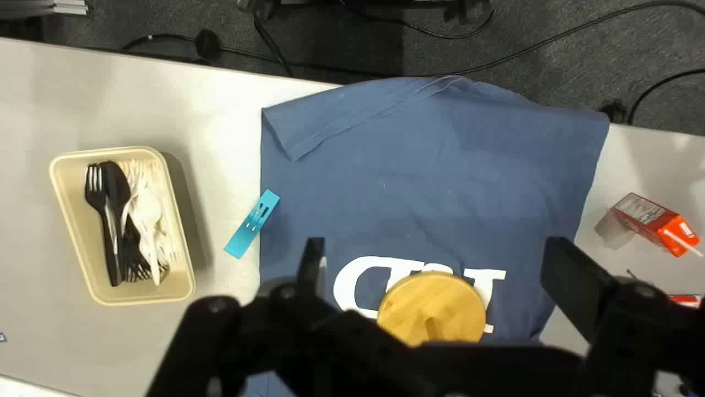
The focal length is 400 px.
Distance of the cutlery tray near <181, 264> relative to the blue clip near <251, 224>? 16.8 cm
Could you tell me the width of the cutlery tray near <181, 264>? 15.6 cm
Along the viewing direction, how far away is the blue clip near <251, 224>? 50.2 cm
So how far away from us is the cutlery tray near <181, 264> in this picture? 59.2 cm
